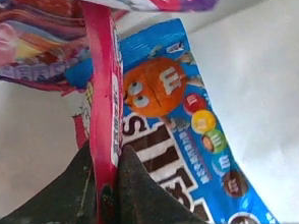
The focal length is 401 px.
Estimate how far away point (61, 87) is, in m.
0.212
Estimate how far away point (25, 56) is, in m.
0.184
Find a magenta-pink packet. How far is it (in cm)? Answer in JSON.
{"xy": [103, 94], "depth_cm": 12.4}
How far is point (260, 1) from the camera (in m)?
0.204
